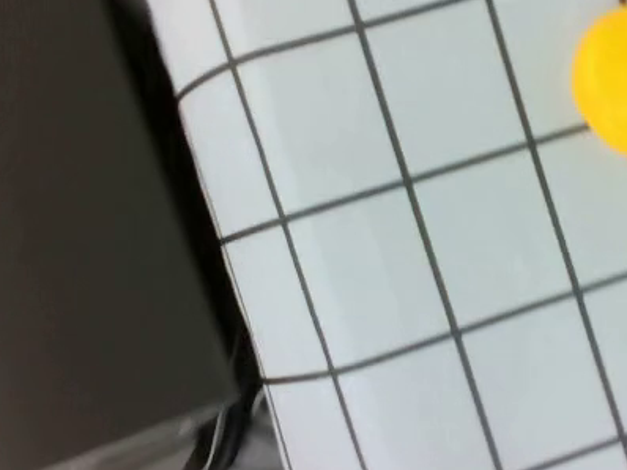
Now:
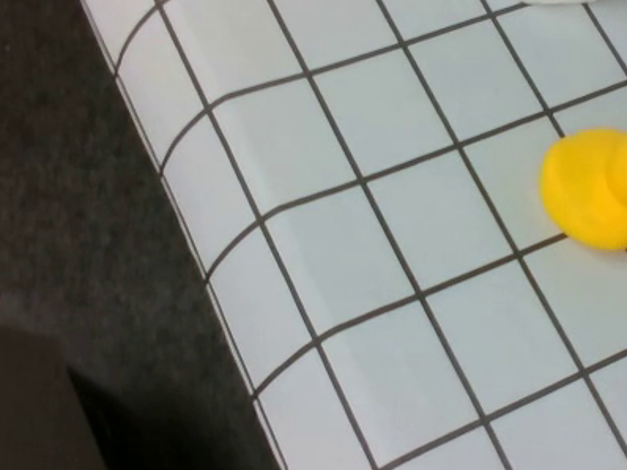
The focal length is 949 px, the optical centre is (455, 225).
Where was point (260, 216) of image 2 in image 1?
[232, 59]
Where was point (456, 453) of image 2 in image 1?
[419, 364]
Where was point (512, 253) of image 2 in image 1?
[525, 140]
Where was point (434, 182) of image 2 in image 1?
[447, 38]
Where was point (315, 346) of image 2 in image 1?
[282, 224]
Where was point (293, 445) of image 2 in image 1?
[253, 316]
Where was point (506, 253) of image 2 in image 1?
[518, 139]
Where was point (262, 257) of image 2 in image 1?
[231, 107]
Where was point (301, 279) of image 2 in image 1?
[273, 144]
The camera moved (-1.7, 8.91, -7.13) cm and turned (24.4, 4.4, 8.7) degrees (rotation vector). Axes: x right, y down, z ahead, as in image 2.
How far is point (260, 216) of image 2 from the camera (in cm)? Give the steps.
Match in image 1: (232, 59)
Lens distortion: small
Corrected for the turn = (232, 59) rotated by (-24.4, -4.4, -8.7) degrees = (154, 514)
Shift in y = 514 − 216 = 298 px
Pixels from centre = 514 − 225 = 289 px
Depth = (focal length × move down − pixels from centre × move ahead) ÷ shift = (949 × 8.91 − 289 × (-7.13)) ÷ 298 = (8455.59 − (-2060.57)) ÷ 298 = 10516.16 ÷ 298 = 35.3 cm
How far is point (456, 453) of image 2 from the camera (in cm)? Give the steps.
Match in image 1: (419, 364)
Lens distortion: small
Corrected for the turn = (419, 364) rotated by (-24.4, -4.4, -8.7) degrees = (392, 847)
Shift in y = 847 − 453 = 394 px
Pixels from centre = 847 − 225 = 622 px
Depth = (focal length × move down − pixels from centre × move ahead) ÷ shift = (949 × 8.91 − 622 × (-7.13)) ÷ 394 = (8455.59 − (-4434.86)) ÷ 394 = 12890.45 ÷ 394 = 32.7 cm
